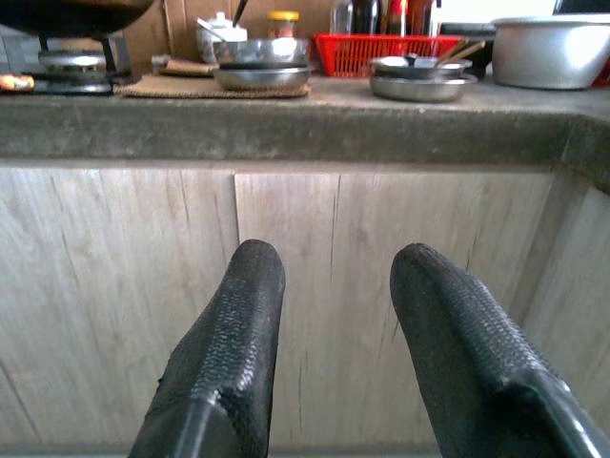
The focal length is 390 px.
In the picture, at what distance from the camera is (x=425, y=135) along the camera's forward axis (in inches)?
21.55

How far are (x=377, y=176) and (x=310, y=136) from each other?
0.115 metres

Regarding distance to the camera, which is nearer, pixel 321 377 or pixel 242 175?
pixel 242 175

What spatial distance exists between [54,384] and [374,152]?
76.0 cm

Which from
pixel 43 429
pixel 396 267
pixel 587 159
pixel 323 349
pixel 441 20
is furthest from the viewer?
pixel 441 20

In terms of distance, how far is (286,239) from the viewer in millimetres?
614

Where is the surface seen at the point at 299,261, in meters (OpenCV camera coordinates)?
(-0.008, 0.061, 0.634)

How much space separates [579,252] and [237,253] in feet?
2.022

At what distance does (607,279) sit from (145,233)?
65.8cm

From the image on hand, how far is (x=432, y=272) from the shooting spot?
0.273 feet

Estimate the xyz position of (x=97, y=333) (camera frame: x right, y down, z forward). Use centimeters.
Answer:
(-37.6, 19.8, 70.3)

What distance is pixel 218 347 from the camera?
6.0 cm

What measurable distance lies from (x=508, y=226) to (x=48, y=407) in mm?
955

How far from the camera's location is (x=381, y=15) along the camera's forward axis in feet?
2.758

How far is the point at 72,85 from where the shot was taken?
23.62 inches

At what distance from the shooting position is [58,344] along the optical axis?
2.361 ft

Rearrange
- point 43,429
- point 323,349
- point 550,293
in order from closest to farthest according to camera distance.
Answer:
point 550,293 < point 323,349 < point 43,429

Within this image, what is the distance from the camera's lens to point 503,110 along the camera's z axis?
540 millimetres

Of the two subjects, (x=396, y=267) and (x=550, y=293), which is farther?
(x=550, y=293)

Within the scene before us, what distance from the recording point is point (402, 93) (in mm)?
568

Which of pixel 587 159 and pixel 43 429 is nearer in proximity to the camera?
pixel 587 159

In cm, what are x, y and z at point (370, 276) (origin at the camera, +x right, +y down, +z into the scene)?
(11.0, 8.7, 64.9)

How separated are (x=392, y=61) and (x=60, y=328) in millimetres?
751
